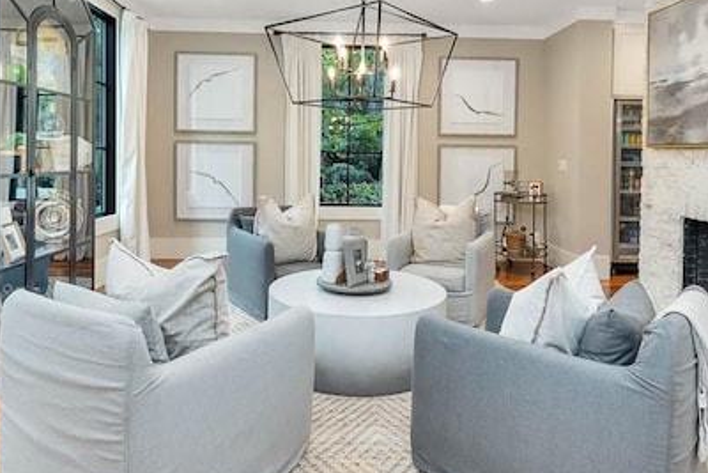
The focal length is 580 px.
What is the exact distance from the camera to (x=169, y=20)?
6.02 meters

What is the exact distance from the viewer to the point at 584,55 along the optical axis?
548 cm

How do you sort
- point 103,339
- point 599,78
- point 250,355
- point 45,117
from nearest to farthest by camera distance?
point 103,339 → point 250,355 → point 45,117 → point 599,78

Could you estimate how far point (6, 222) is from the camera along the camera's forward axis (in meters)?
2.86

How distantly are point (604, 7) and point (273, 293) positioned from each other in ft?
14.1

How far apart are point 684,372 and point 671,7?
3220 mm

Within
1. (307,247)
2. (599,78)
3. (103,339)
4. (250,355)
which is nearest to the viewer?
(103,339)

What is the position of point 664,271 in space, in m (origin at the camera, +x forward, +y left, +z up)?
(4.15, -2.19, -0.24)

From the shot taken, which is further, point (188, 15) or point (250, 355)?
point (188, 15)

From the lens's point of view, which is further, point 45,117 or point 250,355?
point 45,117

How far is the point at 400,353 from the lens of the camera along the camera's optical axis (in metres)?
2.86

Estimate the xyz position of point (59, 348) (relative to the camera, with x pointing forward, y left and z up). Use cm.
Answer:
(158, 80, -30)

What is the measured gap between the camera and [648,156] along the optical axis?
4.27 meters

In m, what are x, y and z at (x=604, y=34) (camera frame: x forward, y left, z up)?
(5.45, -2.41, 1.95)

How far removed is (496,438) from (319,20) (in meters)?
5.10

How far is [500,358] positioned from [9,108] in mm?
2598

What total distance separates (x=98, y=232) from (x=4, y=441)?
11.7 ft

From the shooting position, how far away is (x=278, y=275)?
13.7 ft

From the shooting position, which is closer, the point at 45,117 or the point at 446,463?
the point at 446,463

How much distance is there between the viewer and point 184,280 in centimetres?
188

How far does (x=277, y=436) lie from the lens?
2065 mm

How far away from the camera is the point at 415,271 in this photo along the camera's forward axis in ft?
13.3

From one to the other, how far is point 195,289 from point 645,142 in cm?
368
